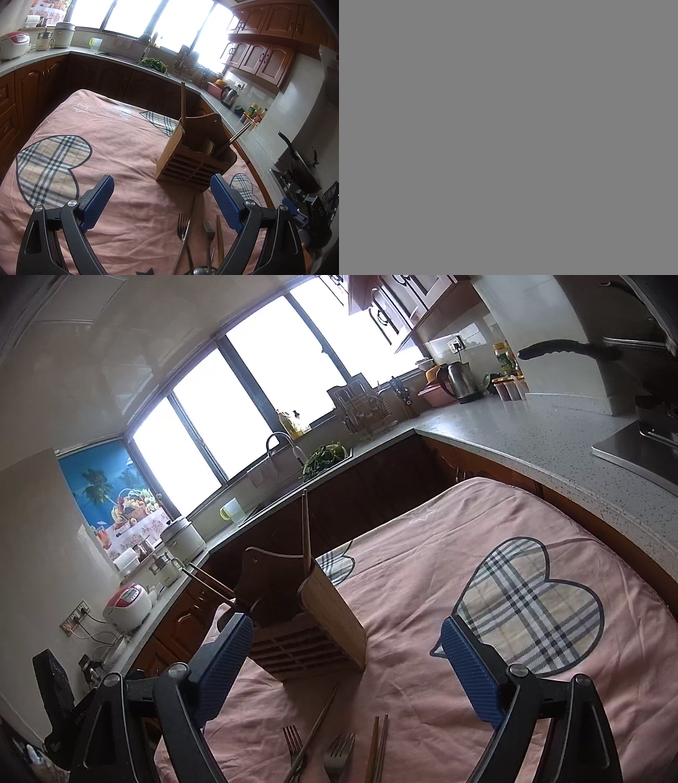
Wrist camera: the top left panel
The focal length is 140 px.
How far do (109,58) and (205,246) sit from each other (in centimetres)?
137.4

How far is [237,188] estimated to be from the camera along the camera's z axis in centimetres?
41.2

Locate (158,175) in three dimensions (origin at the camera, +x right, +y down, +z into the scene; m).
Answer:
(-0.023, 0.086, 0.295)

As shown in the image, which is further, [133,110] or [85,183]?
[133,110]

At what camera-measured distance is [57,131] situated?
253mm

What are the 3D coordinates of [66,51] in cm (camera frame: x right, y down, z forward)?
(-96.9, -84.4, 80.8)

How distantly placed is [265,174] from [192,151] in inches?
19.43

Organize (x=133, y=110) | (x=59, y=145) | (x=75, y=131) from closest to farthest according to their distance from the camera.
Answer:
(x=59, y=145)
(x=75, y=131)
(x=133, y=110)

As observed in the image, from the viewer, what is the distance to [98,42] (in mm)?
1115

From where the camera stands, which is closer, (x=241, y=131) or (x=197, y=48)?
(x=241, y=131)

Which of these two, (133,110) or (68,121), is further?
(133,110)

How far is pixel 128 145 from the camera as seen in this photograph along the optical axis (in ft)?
1.140

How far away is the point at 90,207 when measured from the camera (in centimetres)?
6.4

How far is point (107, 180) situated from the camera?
97 mm

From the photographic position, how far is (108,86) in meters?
1.154

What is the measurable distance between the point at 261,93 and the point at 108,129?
1.500 m

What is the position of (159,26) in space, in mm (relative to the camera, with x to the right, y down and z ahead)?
(-112, -1549, 1403)

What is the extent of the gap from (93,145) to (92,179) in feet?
0.307

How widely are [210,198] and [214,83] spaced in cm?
168.2

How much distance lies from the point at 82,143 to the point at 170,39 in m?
1.894

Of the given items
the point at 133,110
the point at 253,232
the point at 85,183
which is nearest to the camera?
the point at 253,232

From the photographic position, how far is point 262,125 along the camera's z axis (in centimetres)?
88.1

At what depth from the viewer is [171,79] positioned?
1.207 metres
